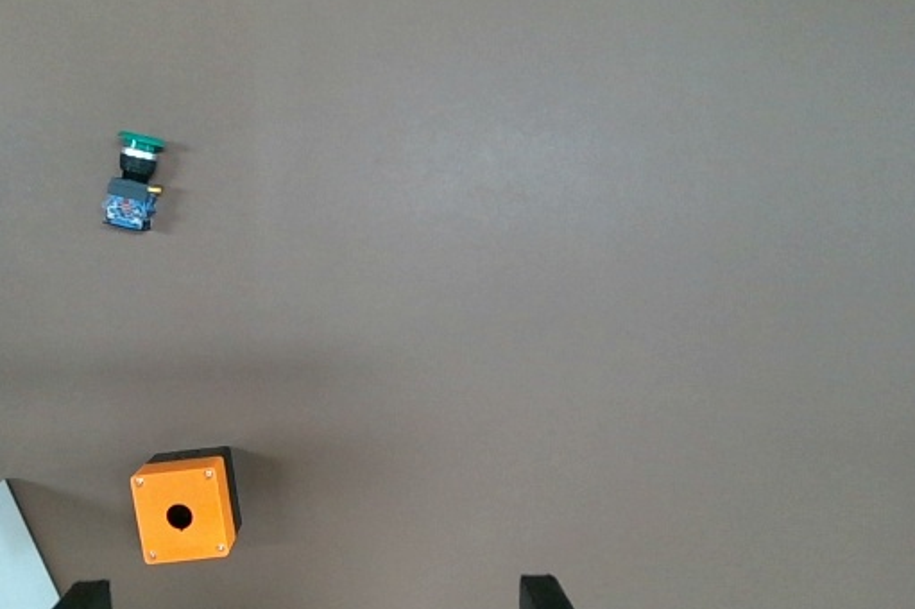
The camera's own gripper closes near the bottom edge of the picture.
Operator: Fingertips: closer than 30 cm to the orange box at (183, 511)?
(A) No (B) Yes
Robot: A
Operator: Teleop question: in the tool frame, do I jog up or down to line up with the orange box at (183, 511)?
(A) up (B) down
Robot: B
